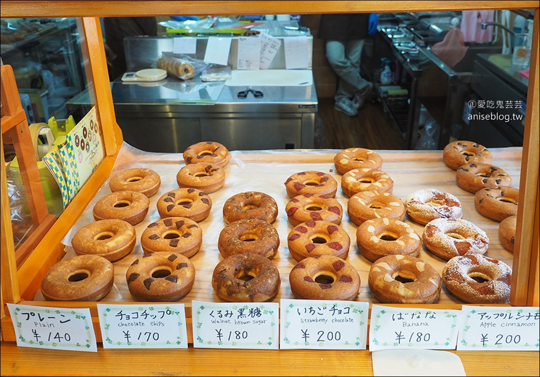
The overall length of the glazed donut at (404, 280) works out to 0.083 m.
The estimated length of the price tag at (413, 328) is 0.091 m.
The real-world length of the white paper sign at (52, 327) comes to approximately 0.087 m.
The camera sees the glazed donut at (404, 280) at a depth of 0.870 m.
